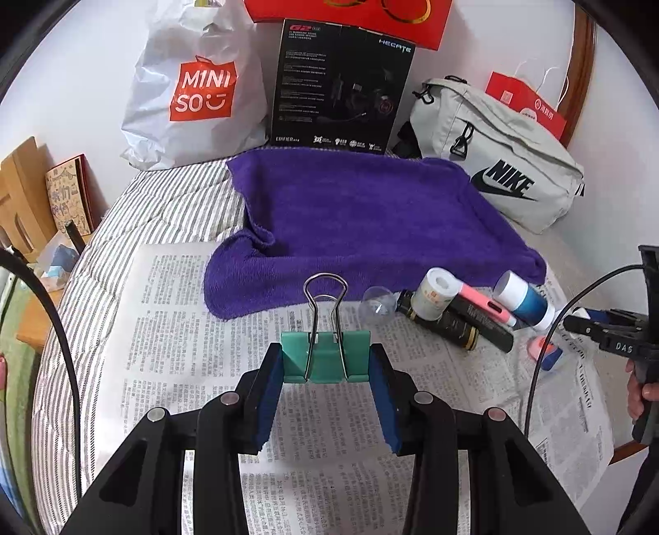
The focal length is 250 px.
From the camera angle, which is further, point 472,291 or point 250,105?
point 250,105

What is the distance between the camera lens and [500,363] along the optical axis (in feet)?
0.591

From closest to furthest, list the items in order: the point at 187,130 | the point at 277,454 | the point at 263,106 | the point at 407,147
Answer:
1. the point at 277,454
2. the point at 187,130
3. the point at 263,106
4. the point at 407,147

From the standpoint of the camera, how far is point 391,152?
0.455 meters

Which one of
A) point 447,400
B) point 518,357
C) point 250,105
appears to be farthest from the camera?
point 250,105

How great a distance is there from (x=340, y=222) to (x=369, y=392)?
6.80 inches

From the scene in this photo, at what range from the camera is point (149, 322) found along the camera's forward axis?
159 millimetres

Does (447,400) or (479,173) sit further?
(479,173)

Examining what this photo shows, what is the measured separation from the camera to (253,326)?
175mm

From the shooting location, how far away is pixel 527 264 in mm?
232

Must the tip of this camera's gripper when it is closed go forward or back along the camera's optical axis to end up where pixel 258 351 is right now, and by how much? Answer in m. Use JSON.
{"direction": "forward", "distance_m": 0.034}

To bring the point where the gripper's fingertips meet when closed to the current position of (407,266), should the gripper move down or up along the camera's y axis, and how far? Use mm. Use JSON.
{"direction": "up", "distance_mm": 49}

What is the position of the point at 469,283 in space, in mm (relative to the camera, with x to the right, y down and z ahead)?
(147, -2, 230)

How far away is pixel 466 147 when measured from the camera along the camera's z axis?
32.4 cm

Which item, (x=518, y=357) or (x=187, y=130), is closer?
(x=518, y=357)

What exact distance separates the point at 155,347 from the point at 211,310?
5.3 cm

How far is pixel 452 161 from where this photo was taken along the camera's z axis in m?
0.351

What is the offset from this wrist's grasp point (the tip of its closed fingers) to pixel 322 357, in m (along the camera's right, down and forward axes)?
(-0.001, -0.002, -0.019)

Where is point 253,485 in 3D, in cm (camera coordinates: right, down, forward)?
(-4.0, 11.2, 10.4)

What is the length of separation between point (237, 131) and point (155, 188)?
0.474ft

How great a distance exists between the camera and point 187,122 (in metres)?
0.248

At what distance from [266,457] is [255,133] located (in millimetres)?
421

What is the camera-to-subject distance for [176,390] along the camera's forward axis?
0.440 feet

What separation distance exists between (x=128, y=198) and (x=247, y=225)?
0.738ft

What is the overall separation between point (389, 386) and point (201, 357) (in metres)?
0.128

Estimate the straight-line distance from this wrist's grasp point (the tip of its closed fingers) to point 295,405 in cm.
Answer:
4.6

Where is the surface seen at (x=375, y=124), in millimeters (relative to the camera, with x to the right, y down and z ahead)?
(85, -280, 369)
